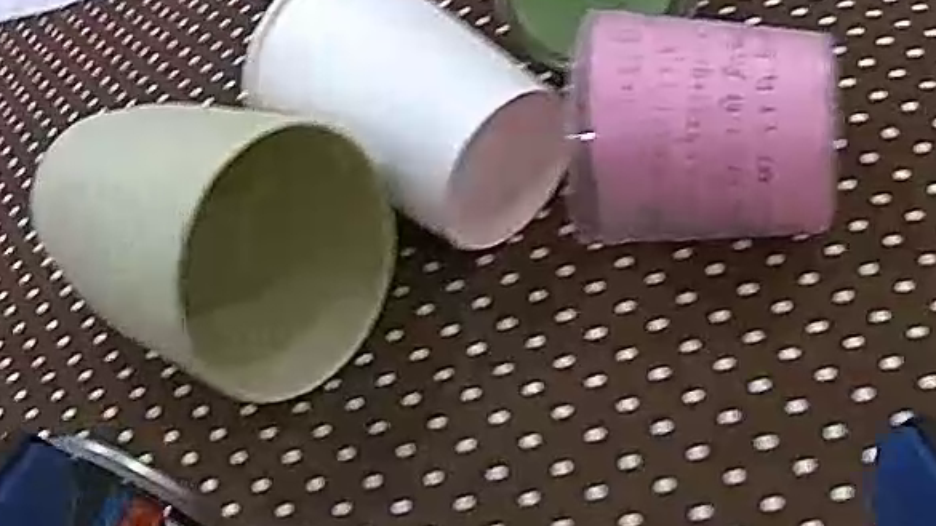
With pixel rows counted downward from the top edge, which has the smaller row number, the pale green cup located at (229, 239) or the white cup located at (354, 50)?
Answer: The white cup.
Rejecting the object shown higher in the frame, which of the pale green cup located at (229, 239) or the white cup located at (354, 50) would be chosen?
Answer: The pale green cup.
To approach the white cup located at (354, 50) from the side facing the pink cup located at (701, 123), do I come in from the left or right, in the camera view?
Answer: Right.
If the photo is flipped horizontally, on which side of the pale green cup located at (229, 239) would the pink cup located at (701, 123) appear: left or right?
Answer: Left.
If the camera had to dodge the pale green cup located at (229, 239), which way should it dodge, right or left?
Answer: Right.
